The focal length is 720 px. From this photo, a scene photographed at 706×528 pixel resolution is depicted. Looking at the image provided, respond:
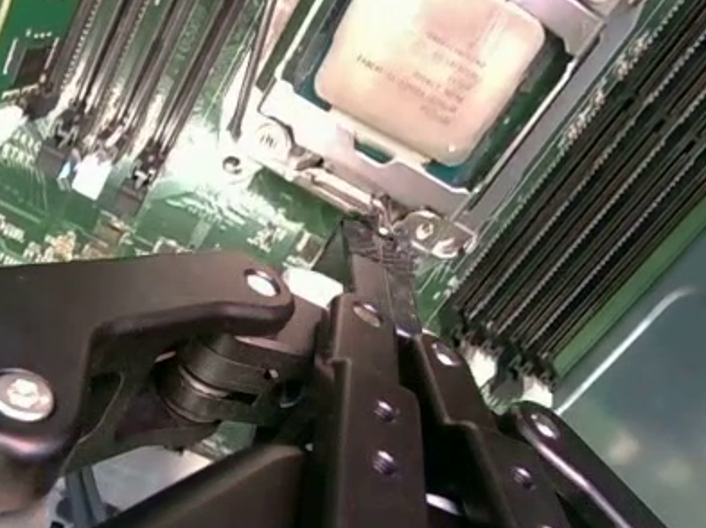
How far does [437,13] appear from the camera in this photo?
6.55 inches

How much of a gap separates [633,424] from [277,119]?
0.12 m

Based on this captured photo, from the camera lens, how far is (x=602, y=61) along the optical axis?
0.586 feet

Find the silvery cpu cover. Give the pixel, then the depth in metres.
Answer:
(579, 29), 0.169 metres

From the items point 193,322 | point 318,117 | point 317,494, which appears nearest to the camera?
point 317,494

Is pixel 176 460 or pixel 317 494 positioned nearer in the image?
pixel 317 494

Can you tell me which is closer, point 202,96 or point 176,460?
point 202,96

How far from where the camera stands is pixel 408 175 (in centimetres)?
18.5

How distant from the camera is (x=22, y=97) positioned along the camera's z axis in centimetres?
16.4

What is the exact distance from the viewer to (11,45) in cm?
14.7

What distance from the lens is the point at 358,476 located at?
0.08m

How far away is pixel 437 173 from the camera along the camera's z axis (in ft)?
0.61

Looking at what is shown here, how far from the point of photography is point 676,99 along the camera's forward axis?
18.1cm

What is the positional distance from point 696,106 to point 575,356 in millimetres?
75

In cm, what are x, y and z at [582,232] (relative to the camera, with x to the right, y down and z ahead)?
(6.2, -0.8, 19.8)

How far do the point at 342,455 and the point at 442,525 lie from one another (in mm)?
20

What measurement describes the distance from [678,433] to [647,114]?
0.08 m

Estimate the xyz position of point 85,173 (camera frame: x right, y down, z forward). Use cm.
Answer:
(-6.5, -2.2, 17.0)
